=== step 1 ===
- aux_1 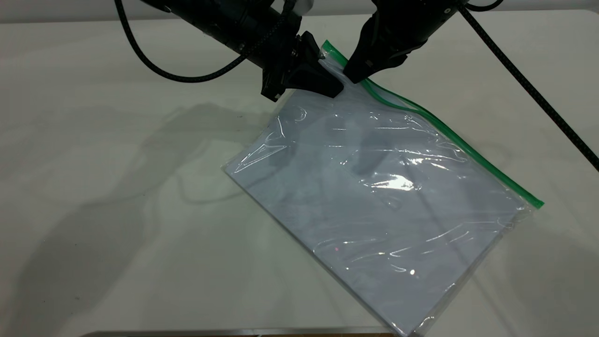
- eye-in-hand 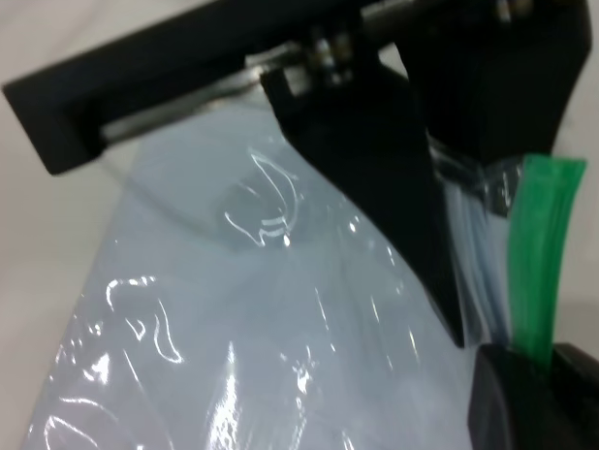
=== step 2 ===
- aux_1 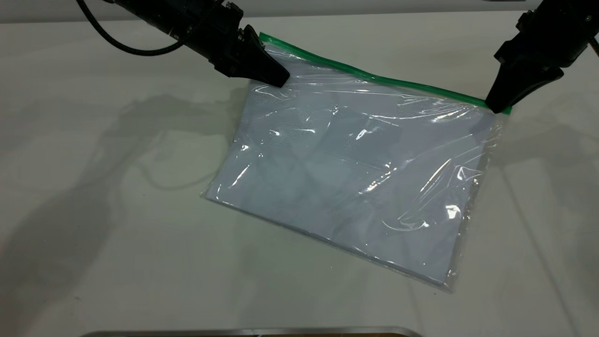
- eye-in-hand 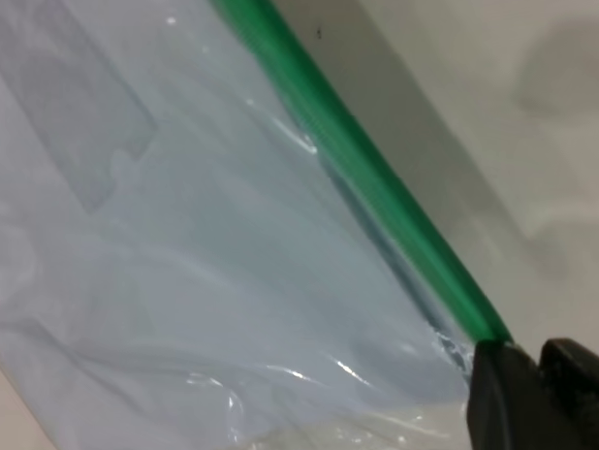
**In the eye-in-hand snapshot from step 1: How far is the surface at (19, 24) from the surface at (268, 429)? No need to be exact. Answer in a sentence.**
It comes to 22 centimeters.

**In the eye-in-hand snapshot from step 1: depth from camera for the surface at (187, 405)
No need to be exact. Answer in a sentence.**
That's 24 centimeters.

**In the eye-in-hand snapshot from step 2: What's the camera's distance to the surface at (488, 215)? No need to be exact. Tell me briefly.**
20 centimeters, roughly.

